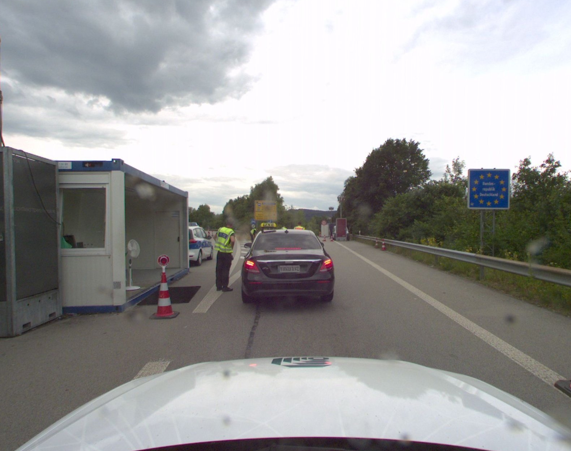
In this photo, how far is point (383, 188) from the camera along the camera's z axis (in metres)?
40.0

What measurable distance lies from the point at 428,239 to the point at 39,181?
597 inches

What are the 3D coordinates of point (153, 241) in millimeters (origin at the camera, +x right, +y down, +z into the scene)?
(-4597, 546, 12425)

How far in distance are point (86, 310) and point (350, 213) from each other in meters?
55.9

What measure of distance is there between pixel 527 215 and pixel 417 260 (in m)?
4.59

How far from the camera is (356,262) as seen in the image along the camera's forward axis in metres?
14.6

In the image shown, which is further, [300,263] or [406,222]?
[406,222]

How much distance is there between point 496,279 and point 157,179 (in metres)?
9.32

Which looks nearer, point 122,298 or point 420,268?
point 122,298

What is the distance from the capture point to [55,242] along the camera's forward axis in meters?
6.23

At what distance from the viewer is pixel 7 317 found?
5123 mm

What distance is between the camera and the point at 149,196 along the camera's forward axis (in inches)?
489

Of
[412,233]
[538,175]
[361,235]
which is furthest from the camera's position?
[361,235]

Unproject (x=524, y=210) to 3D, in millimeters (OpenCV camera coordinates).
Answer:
(9142, -560, 13087)

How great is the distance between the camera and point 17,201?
5.34 m

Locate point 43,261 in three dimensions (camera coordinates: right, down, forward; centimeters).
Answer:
(-397, 58, 591)

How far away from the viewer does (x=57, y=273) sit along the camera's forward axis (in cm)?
638

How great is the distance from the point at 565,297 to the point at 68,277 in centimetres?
920

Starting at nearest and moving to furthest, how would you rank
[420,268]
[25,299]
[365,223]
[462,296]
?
1. [25,299]
2. [462,296]
3. [420,268]
4. [365,223]

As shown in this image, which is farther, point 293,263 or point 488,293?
point 488,293

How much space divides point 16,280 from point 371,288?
267 inches

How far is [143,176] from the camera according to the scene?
25.5 feet

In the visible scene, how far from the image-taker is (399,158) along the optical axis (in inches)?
1565
